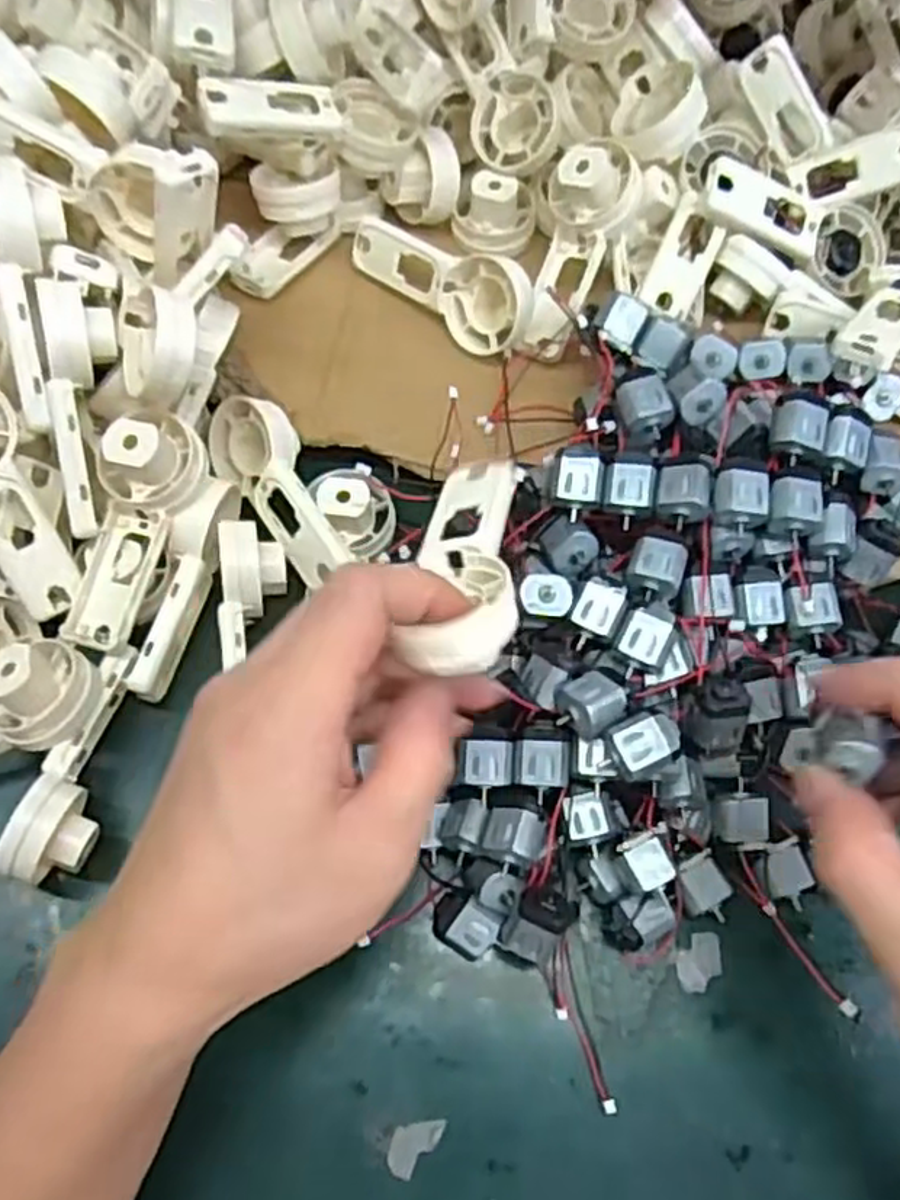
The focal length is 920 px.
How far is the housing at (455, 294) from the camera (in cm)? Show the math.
Opposite edges: (352, 262), (530, 317)
Actual size ~ 8.3 cm
Size in the image = sqrt((530 - 352)**2 + (317 - 262)**2) = 186 px
Distance = focal length * actual size / size in the image = 920 * 8.3 / 186 = 41.1 cm
